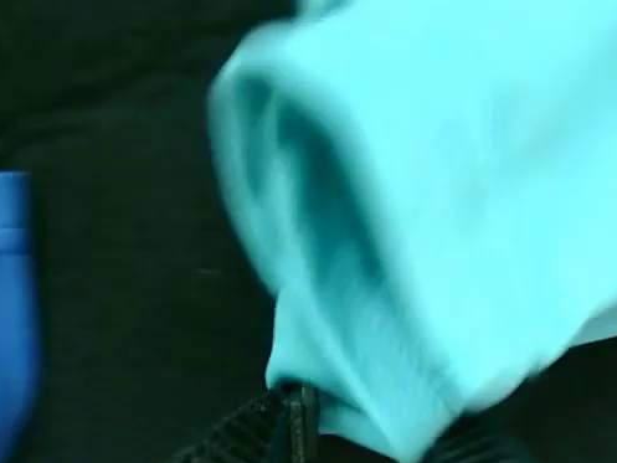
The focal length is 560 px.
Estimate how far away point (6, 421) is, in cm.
14.9
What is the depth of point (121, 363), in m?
0.149
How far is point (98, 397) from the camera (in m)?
0.152
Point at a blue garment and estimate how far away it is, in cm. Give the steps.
Location: (4, 315)
Edge pixels: (4, 173), (4, 462)
Apparent size = 462 - 173 = 289 px
Real size ~ 7.9 cm
Distance = focal length * real size / apparent size = 560 * 7.9 / 289 = 15.3 cm
